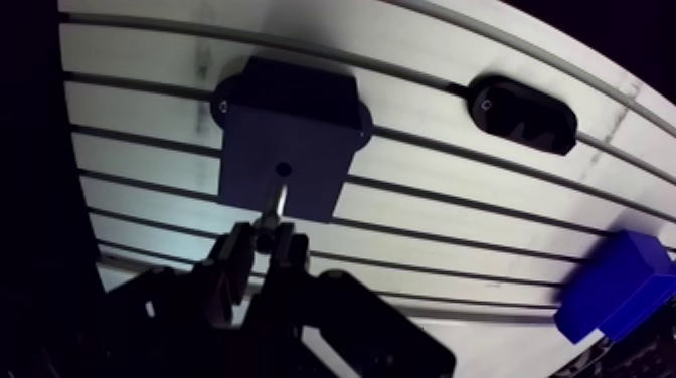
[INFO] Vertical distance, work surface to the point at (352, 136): 2.8 inches
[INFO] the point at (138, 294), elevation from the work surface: 7.2 inches
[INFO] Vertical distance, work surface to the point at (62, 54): 0.0 inches
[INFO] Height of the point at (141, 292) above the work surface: 7.1 inches
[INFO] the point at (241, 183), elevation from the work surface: 2.8 inches
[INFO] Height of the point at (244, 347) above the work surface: 8.1 inches
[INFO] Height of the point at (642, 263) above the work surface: 2.2 inches
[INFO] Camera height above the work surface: 9.8 inches
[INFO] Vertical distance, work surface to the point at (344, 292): 7.0 inches
